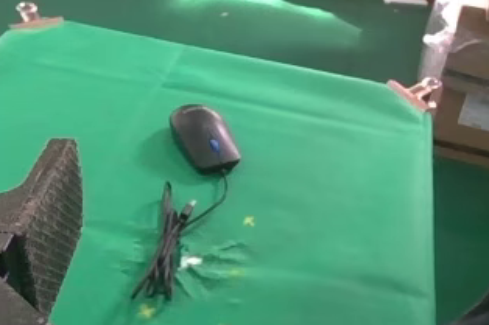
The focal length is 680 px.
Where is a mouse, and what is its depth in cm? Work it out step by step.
Location: (203, 134)
Edge pixels: (183, 152), (227, 126)
Size in the image = sqrt((227 - 183)**2 + (152 - 126)**2) = 51 px
True size ~ 5.8 cm
Depth = focal length * true size / size in the image = 680 * 5.8 / 51 = 77.3 cm
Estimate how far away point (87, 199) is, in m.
0.68
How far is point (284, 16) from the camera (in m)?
2.64
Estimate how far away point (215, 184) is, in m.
0.72
